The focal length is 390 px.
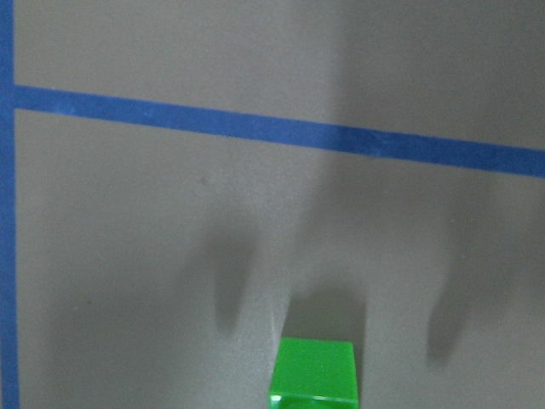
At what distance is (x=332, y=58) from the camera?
6.05 inches

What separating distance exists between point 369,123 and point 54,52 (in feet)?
0.448

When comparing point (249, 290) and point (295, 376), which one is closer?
point (295, 376)

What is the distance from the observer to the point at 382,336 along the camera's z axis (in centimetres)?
17.2

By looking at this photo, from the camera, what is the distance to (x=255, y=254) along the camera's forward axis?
0.173 metres

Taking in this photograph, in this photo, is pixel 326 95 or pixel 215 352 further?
pixel 215 352

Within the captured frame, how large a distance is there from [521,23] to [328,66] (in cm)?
7.1

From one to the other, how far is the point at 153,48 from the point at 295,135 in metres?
0.069

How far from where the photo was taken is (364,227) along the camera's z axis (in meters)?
0.164

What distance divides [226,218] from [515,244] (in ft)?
0.390

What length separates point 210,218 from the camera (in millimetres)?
173

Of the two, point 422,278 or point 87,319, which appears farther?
point 87,319

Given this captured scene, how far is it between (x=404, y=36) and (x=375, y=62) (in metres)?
0.014

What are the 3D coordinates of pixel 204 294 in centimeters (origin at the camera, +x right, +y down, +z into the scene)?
(-3.1, 4.2, 18.0)

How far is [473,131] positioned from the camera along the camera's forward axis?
0.152 meters

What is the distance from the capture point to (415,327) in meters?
0.169

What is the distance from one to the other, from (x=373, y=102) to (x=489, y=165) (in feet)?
0.168

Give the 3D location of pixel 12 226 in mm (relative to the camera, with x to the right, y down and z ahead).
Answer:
(-124, 11, 187)

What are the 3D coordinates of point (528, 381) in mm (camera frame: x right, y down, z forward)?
(109, 76, 167)

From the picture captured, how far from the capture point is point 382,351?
173 millimetres

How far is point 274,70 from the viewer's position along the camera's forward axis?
0.517ft
